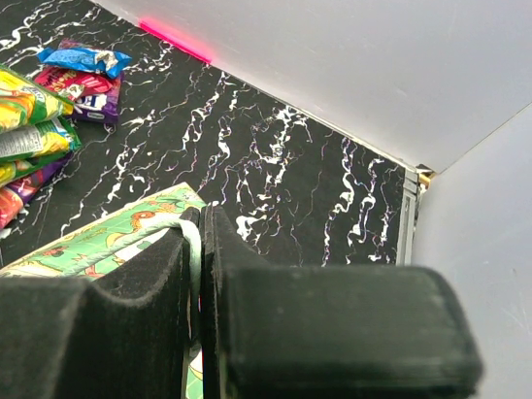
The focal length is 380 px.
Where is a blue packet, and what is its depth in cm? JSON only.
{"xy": [99, 61], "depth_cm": 53.8}
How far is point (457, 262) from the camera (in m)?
0.527
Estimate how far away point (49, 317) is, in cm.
3.2
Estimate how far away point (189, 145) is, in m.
0.592
